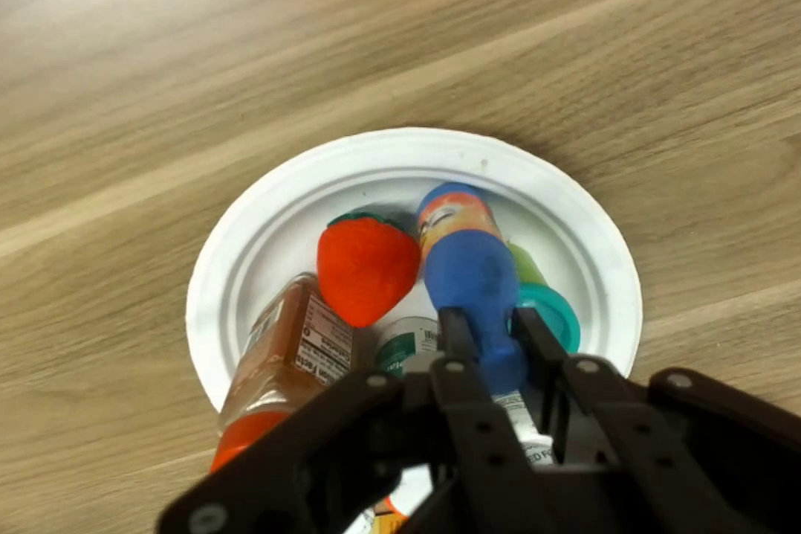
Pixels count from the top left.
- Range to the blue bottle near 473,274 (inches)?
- Its depth is about 6.9 inches.
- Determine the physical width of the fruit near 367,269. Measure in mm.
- That'd be about 43 millimetres.
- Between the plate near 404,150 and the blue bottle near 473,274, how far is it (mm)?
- 70 millimetres or so.
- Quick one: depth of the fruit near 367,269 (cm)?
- It's about 22.0 centimetres away.
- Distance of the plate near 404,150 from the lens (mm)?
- Around 219 millimetres.
